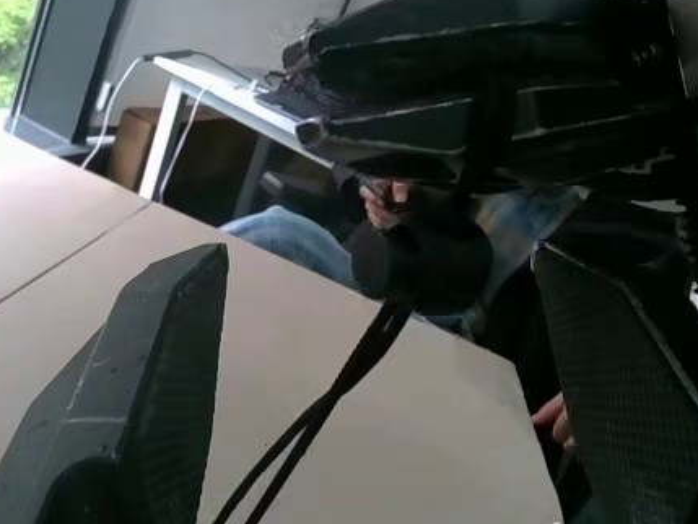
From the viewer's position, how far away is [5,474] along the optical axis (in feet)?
0.199

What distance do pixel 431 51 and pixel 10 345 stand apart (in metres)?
0.343

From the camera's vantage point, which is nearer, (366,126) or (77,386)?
(77,386)

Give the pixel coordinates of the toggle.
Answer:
(422,261)

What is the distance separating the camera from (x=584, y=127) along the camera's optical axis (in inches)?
4.13

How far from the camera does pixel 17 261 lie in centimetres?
42.7

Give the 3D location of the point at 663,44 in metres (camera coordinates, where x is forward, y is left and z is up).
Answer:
(0.110, -0.054, 0.037)

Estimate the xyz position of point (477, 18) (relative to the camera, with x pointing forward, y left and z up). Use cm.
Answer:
(9.1, -1.9, 3.5)

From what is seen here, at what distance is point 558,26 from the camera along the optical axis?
100mm

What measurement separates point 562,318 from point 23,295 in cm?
38.6

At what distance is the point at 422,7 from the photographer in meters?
0.091

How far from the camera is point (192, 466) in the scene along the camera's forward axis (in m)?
0.078

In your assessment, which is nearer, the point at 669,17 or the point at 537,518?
the point at 669,17

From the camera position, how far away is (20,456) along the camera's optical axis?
61 mm

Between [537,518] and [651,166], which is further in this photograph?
[537,518]

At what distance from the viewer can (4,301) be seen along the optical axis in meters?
0.387

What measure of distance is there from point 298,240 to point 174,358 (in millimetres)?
640

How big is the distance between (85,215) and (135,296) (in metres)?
0.493
